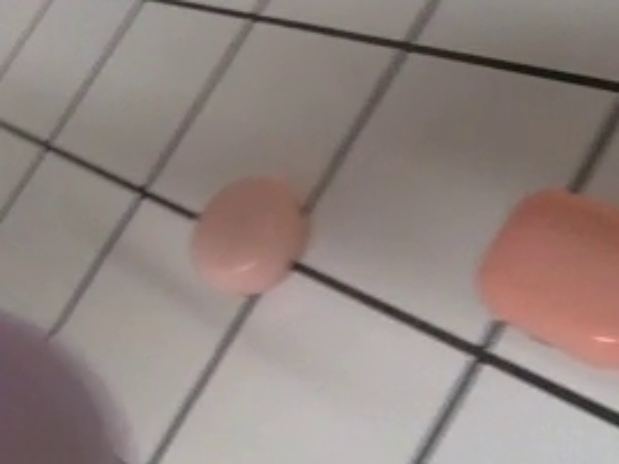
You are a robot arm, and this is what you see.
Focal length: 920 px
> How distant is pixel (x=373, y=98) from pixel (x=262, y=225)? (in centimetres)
7.2 cm
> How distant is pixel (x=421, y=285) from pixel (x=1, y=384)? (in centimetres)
22.4 cm
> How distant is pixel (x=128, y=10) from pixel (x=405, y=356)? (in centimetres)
30.1 cm
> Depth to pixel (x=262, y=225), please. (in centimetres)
34.4 cm
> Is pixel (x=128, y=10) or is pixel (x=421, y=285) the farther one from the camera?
pixel (x=128, y=10)
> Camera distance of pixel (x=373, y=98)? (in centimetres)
37.0 cm
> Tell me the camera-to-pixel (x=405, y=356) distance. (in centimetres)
30.4 cm
